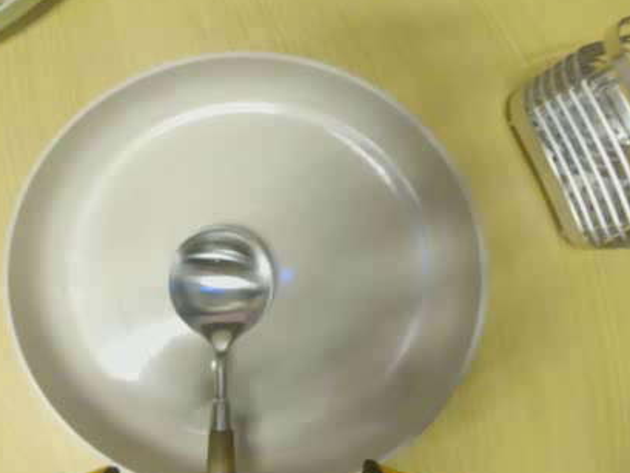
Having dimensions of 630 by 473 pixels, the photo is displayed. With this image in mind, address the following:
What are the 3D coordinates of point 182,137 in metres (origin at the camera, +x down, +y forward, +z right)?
(-0.052, 0.220, -0.059)

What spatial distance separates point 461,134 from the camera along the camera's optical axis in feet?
0.801

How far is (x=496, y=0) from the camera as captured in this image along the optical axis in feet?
0.858

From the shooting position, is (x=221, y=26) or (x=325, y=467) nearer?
(x=325, y=467)

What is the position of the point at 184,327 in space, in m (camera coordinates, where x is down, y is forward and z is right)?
(0.045, 0.211, -0.057)

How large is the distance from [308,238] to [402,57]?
123mm

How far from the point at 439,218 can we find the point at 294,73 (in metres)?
0.097

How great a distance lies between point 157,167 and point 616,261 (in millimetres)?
242

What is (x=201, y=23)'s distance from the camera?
24.1 centimetres

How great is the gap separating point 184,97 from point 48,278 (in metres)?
0.111

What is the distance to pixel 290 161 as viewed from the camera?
0.224 metres

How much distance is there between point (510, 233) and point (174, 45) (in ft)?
0.657

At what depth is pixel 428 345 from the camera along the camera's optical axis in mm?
213

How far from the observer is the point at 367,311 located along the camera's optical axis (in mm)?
219

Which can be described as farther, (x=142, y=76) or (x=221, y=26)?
(x=221, y=26)

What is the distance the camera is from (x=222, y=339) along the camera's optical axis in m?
0.206

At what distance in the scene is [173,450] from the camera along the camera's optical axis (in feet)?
0.635

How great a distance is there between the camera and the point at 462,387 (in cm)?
22.3

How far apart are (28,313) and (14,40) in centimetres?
17.8

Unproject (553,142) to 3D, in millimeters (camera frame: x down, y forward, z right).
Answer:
(-53, 217, 113)

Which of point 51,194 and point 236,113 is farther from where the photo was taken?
point 236,113
